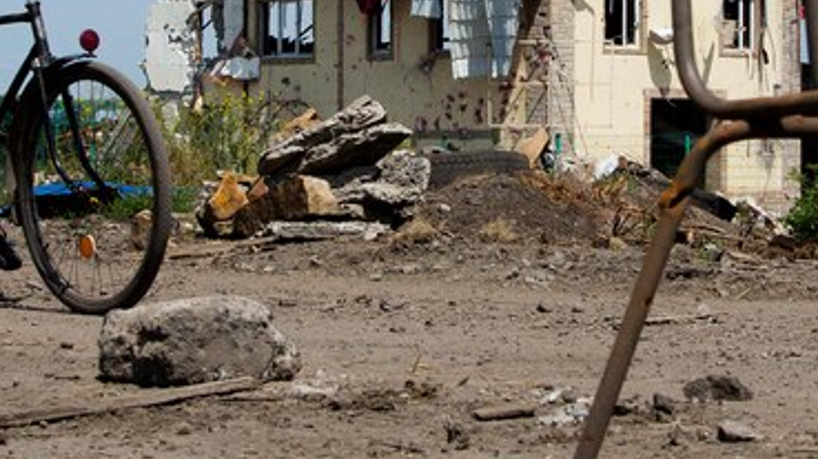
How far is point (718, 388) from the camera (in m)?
5.566
